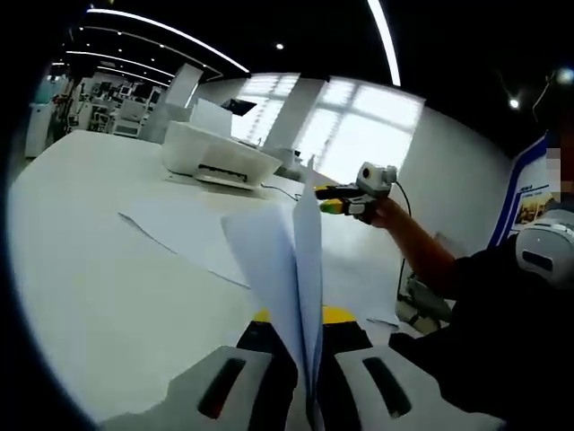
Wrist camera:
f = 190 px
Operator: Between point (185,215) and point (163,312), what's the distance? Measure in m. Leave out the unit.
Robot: 0.22
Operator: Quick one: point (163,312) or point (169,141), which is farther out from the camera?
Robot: point (169,141)
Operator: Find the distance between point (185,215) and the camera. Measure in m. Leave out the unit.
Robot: 0.30
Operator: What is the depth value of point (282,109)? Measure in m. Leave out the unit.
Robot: 3.17
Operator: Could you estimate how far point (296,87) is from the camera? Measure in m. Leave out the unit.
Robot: 3.03
